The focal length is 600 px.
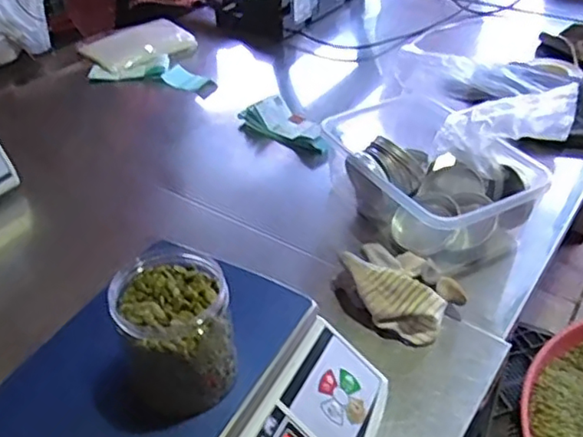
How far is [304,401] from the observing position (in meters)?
0.513

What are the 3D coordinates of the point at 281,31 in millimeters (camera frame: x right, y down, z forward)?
(-21, -416, 1327)

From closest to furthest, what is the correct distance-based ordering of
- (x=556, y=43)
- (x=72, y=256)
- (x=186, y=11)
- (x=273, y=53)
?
1. (x=72, y=256)
2. (x=556, y=43)
3. (x=273, y=53)
4. (x=186, y=11)

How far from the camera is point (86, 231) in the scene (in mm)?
937

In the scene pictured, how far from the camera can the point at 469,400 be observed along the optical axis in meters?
0.600

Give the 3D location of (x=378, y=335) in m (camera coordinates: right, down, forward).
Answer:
(0.097, 0.130, 0.666)

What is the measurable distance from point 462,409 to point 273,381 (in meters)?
0.212

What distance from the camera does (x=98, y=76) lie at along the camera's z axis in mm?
1189

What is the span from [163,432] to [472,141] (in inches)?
21.08

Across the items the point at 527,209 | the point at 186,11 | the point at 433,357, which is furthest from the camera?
the point at 186,11

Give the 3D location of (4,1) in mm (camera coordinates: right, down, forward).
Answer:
(-998, -752, 2078)

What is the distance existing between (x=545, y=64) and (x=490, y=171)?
510 millimetres

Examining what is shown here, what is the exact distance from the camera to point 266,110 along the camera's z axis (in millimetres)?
1021

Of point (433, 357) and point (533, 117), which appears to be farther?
point (533, 117)

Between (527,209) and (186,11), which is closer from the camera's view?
(527,209)

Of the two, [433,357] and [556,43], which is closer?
[433,357]

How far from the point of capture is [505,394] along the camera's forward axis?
98.3 cm

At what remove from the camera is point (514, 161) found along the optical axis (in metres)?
0.792

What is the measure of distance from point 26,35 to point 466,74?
1.719 meters

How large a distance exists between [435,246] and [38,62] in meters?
2.147

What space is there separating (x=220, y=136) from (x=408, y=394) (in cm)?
56.3

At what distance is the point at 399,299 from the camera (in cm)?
65.0

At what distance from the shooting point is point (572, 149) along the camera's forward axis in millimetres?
954
